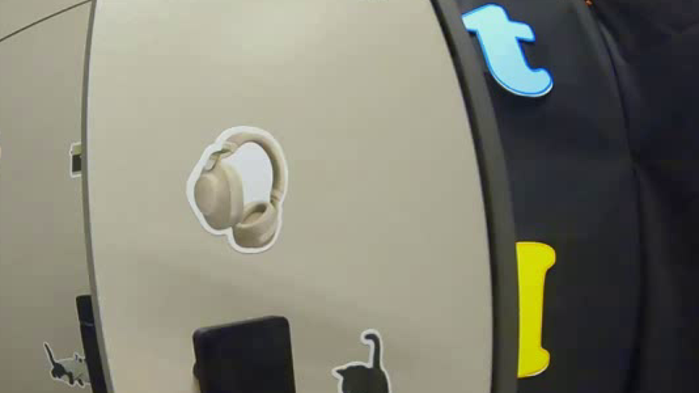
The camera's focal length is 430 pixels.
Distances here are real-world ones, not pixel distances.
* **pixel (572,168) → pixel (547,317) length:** 0.377m
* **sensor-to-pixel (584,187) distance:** 0.870m
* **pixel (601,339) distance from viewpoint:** 0.826m
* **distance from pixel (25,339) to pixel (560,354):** 0.980m
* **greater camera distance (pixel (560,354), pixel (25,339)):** pixel (560,354)
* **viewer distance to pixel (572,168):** 0.875m
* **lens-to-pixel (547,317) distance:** 0.826m
